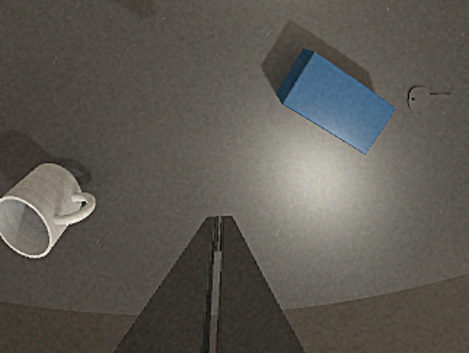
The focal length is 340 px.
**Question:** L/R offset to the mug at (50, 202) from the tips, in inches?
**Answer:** left: 7.2 inches

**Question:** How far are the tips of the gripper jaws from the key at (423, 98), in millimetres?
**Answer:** about 283 millimetres

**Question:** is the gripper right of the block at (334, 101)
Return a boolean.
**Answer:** false

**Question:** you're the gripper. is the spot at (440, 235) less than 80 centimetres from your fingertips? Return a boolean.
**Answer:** true

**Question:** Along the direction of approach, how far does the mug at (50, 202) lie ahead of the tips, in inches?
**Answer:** about 4.7 inches

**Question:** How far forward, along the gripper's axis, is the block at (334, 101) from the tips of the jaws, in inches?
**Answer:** about 5.3 inches

